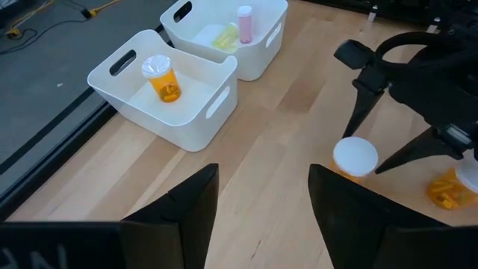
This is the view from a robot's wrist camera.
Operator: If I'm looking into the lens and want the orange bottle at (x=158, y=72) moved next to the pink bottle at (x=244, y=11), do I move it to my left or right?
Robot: Left
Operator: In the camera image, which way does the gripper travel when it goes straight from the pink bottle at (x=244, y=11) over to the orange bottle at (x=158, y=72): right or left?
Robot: Left
